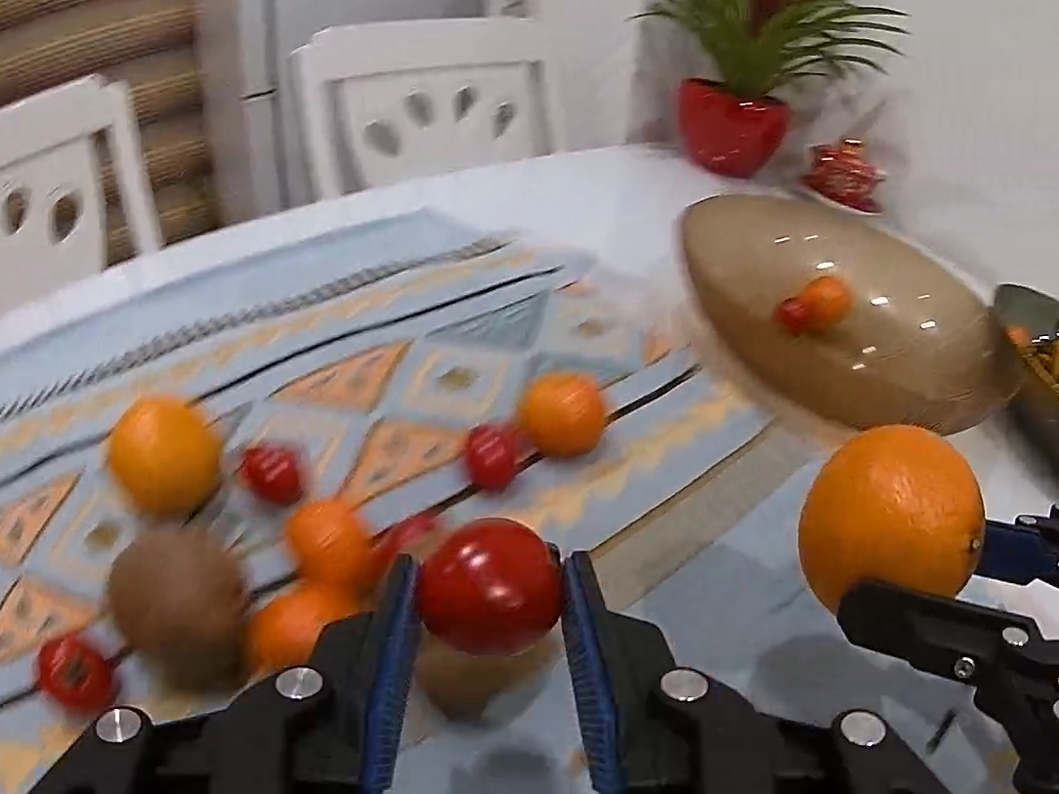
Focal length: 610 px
From the camera's view, does putting your hand on the left side of the kiwi and pushing move the kiwi toward the red tomato at pixel column 488, row 585? Format: JSON -> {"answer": "yes"}
Were the two exactly the same model, which would appear tinier in this gripper's view, the kiwi or the red tomato at pixel column 488, row 585? Format: JSON -> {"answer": "the kiwi"}
Suppose someone pokes the red-potted plant so it slides left in the picture; does it go away from the centre or toward the centre of the frame? Format: JSON -> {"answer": "toward the centre"}
A time-of-flight sensor at the camera times light round trips. Which gives the shorter round trip: the red-potted plant or the red tomato at pixel column 488, row 585? Format: JSON -> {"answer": "the red tomato"}
Right or left: which direction should I push the kiwi to widen its gap from the photo's centre line? Format: JSON -> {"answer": "left"}
Splitting the image down the middle and listing items per half, on which half's list, right or left, does the red-potted plant not appear? Format: JSON -> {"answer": "left"}
